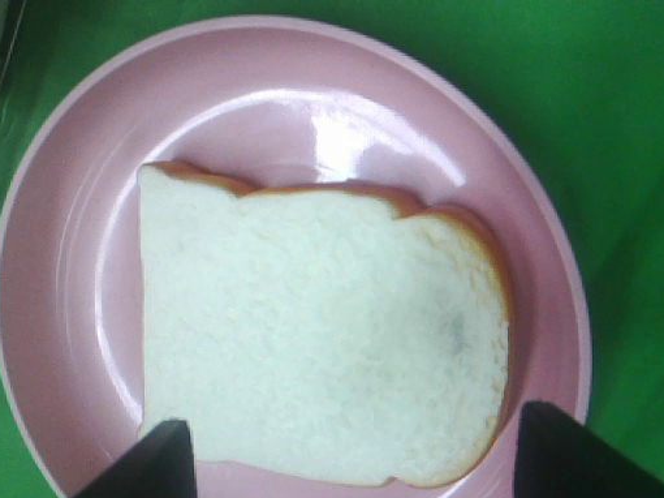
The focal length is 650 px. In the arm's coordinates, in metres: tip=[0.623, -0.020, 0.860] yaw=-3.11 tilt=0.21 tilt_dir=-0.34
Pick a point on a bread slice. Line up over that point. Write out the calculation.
Bread slice: at (326, 333)
Going straight down, the gripper lands at: (392, 305)
Error right in the picture ≈ -0.022 m
Error up in the picture ≈ -0.012 m
Picture right, in the arm's axes = (cos(yaw), sin(yaw)) = (cos(-3.11), sin(-3.11)) = (-1.000, -0.032)
Picture up, in the arm's axes = (-sin(yaw), cos(yaw)) = (0.032, -1.000)
Move = error right × picture right + error up × picture up = -0.022 × (-1.000, -0.032) + (-0.012) × (0.032, -1.000) = (0.022, 0.013) m
Goal = tip + move = (0.623, -0.020) + (0.022, 0.013) = (0.645, -0.007) m
Length of the move = √(0.022² + 0.013²) = 0.026 m
Lined up before moving (within 0.02 m)? 0.026 ≥ 0.02, so no
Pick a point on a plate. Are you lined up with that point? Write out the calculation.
Plate: at (259, 98)
Going straight down, the gripper lands at: (392, 305)
Error right in the picture ≈ -0.052 m
Error up in the picture ≈ 0.062 m
Picture right, in the arm's axes = (cos(yaw), sin(yaw)) = (cos(-3.11), sin(-3.11)) = (-1.000, -0.032)
Picture up, in the arm's axes = (-sin(yaw), cos(yaw)) = (0.032, -1.000)
Move = error right × picture right + error up × picture up = -0.052 × (-1.000, -0.032) + 0.062 × (0.032, -1.000) = (0.054, -0.060) m
Goal = tip + move = (0.623, -0.020) + (0.054, -0.060) = (0.677, -0.080) m
Length of the move = √(0.054² + (-0.060)²) = 0.081 m
Lined up (within 0.02 m)? 0.081 ≥ 0.02, so no
